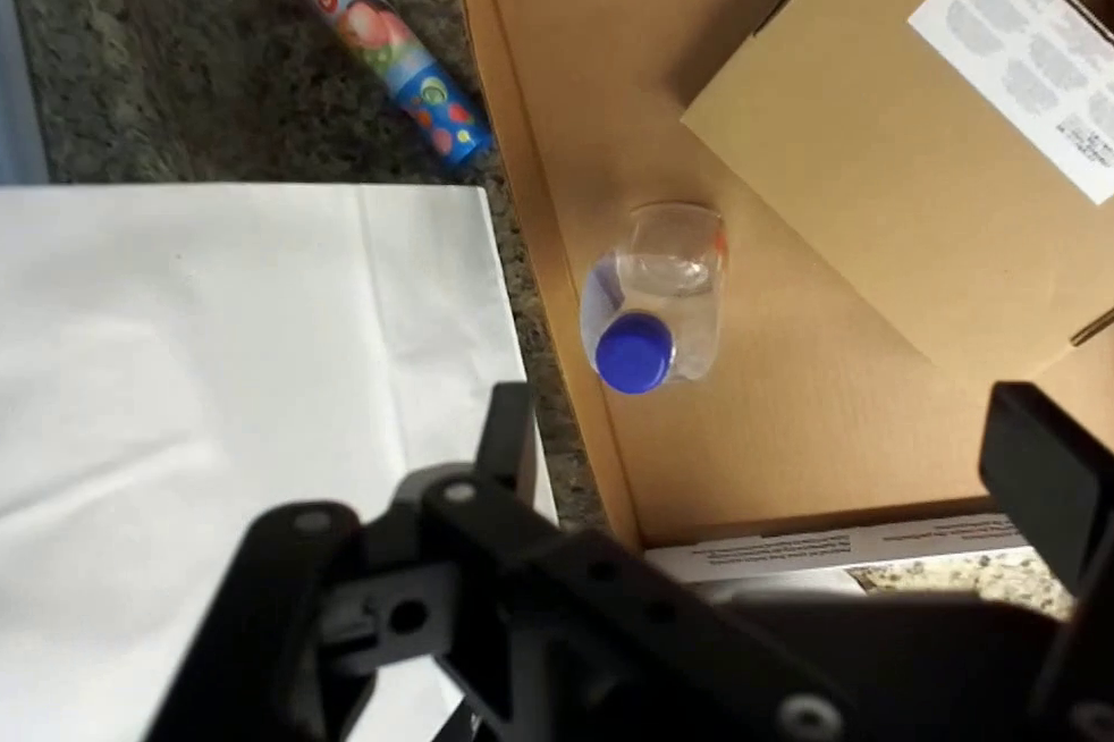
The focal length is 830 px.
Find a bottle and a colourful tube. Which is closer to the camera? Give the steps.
Bottle: pixel (660, 301), depth ~ 36.1 cm
Colourful tube: pixel (378, 38), depth ~ 46.0 cm
Depths: 36.1 < 46.0
Answer: bottle
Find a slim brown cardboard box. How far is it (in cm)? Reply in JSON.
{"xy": [935, 176], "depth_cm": 41.7}
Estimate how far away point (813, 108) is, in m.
0.42
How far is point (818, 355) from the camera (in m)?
0.51
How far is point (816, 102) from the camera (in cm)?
42.3
